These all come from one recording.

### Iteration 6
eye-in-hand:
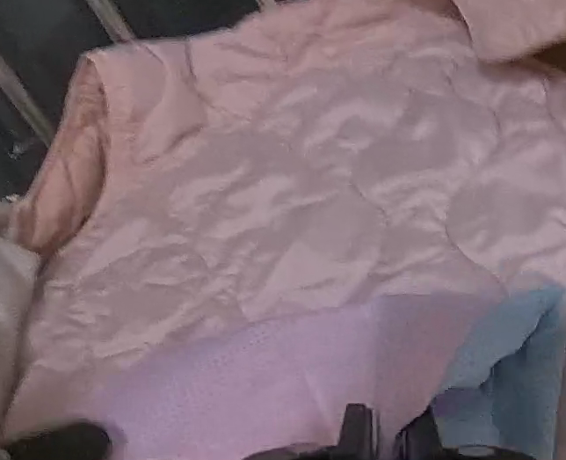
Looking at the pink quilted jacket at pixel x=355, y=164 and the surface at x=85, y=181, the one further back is the surface at x=85, y=181.
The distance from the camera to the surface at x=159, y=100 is 542 mm.
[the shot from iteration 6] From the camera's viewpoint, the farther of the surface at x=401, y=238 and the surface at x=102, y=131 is the surface at x=102, y=131.

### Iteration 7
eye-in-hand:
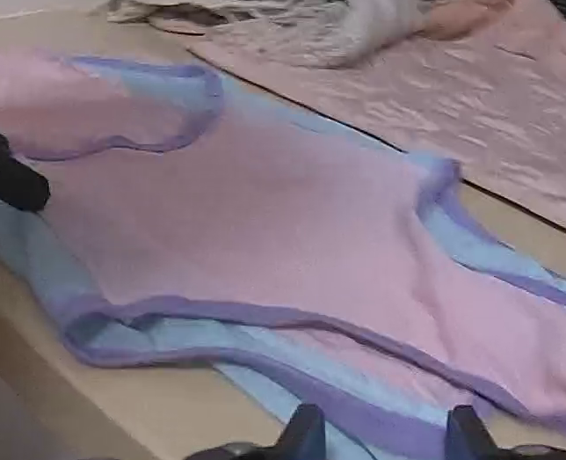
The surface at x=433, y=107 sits 539 mm from the camera.
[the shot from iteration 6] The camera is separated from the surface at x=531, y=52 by 403 mm.
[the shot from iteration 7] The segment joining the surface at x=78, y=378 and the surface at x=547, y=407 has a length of 170 mm.
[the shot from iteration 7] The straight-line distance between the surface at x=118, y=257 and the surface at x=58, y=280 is 30 mm.
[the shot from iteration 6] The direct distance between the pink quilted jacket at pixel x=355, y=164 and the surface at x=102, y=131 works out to 243 mm.
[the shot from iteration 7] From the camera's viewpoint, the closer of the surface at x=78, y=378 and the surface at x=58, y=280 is the surface at x=78, y=378.
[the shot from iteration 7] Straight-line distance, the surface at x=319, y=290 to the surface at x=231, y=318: 44 mm.
